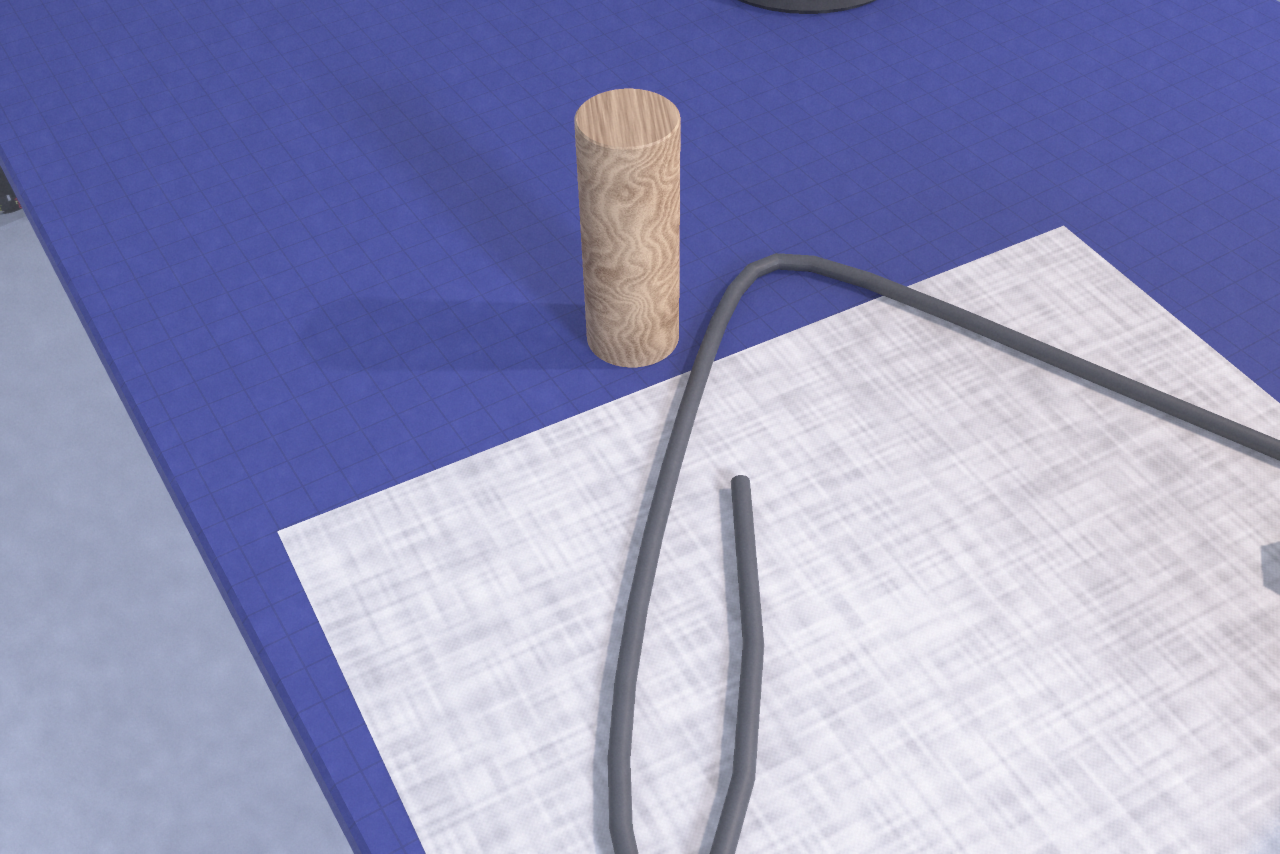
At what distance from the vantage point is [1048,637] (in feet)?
1.296

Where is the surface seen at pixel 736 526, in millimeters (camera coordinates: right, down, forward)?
(29, 30, 419)

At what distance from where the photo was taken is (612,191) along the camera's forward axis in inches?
16.59

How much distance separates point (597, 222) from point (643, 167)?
27 millimetres

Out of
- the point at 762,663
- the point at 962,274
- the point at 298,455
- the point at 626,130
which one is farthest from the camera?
the point at 962,274

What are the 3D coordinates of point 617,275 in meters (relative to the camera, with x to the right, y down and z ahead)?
(-0.007, -0.048, 0.445)

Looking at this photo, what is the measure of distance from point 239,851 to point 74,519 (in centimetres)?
46.8

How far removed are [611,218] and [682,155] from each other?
14.0 centimetres

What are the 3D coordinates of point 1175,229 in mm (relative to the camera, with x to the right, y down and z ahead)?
(201, -74, 522)

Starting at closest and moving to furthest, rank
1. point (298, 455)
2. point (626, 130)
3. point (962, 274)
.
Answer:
1. point (626, 130)
2. point (298, 455)
3. point (962, 274)

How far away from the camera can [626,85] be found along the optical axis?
0.595 m

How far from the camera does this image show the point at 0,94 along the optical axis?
1.960 ft

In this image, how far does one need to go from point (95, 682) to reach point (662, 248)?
1123 mm

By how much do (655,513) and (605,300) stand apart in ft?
0.253

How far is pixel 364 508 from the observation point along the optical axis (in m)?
0.432

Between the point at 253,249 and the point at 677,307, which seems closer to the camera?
the point at 677,307

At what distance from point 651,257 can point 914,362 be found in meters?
0.101

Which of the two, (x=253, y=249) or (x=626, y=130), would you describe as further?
(x=253, y=249)

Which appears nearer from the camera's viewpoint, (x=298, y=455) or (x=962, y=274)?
(x=298, y=455)

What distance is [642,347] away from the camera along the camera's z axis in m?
0.468

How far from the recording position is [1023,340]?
18.58 inches

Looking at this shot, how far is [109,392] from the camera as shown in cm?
165.6

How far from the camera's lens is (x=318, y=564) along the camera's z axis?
417 millimetres
